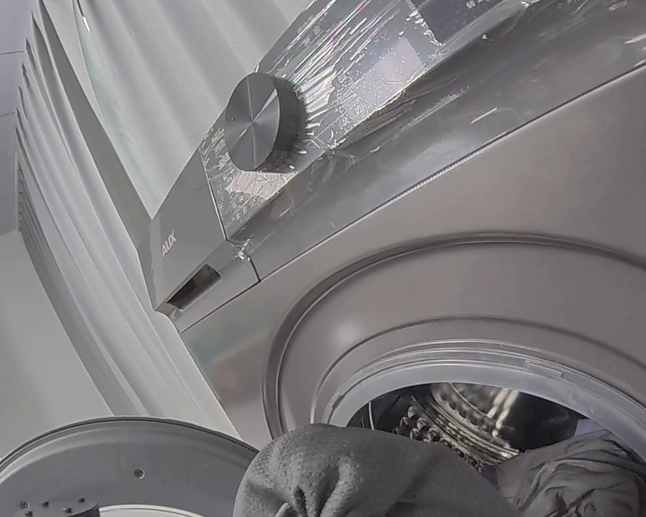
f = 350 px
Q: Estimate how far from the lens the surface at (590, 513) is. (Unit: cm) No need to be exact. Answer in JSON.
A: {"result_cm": 23}
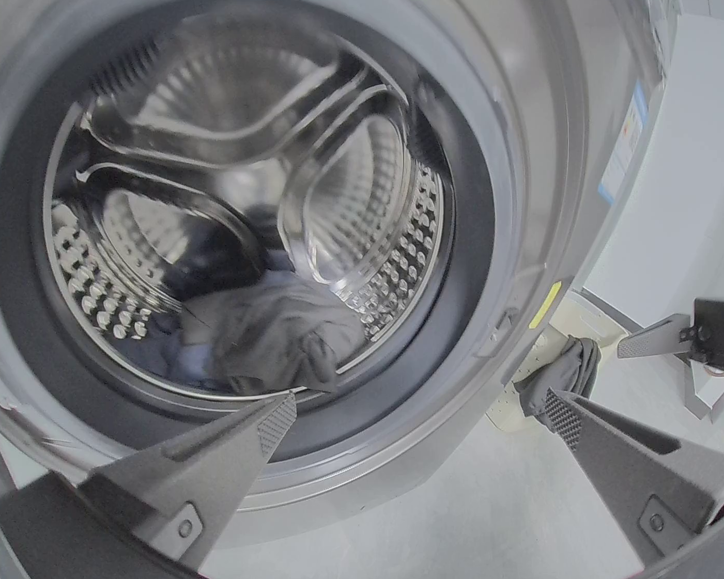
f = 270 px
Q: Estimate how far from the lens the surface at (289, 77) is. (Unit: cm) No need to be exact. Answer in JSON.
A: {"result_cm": 27}
